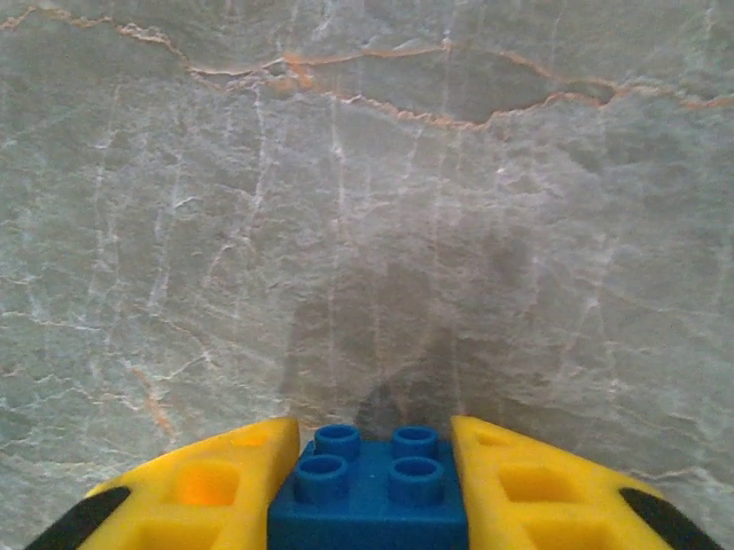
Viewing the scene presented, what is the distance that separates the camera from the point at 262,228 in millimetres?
106

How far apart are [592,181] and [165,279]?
0.330ft

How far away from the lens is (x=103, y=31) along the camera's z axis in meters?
0.115

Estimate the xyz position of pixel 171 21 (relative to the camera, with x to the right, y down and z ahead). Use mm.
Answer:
(-50, -63, 111)

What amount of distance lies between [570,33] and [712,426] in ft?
0.282

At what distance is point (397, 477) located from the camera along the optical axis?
7.3 centimetres

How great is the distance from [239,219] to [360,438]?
0.057 metres

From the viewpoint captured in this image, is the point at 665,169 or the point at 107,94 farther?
the point at 107,94

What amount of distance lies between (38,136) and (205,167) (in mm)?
50

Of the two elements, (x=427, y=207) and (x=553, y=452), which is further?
(x=427, y=207)

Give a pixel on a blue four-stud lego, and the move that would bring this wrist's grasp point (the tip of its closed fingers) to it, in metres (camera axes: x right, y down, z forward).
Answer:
(373, 500), offset (0.000, 0.003, -0.020)

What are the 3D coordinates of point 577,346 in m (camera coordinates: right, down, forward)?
(0.043, 0.016, 0.093)

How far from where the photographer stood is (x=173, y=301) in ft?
0.360

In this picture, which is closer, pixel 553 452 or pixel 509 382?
pixel 553 452

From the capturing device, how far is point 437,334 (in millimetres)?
98

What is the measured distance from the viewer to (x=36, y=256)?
117mm

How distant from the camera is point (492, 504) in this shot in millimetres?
62

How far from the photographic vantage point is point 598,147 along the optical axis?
0.306ft
